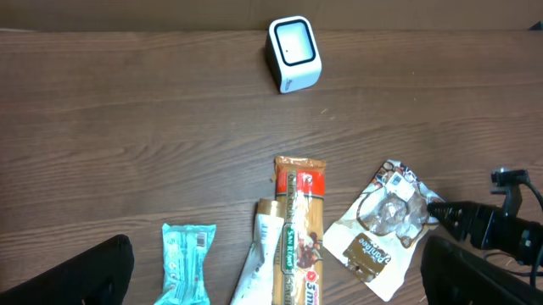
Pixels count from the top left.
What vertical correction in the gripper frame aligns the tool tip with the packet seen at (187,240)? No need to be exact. 242 millimeters down
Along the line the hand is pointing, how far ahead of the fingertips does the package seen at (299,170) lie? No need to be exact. 369 millimeters
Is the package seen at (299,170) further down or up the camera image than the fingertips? up
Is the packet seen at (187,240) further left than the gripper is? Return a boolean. true
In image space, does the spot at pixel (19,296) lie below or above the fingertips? below
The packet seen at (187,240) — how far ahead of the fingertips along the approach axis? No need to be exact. 258 millimeters
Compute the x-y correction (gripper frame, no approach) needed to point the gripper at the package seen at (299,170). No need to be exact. 48 millimeters to the right, 179 millimeters down
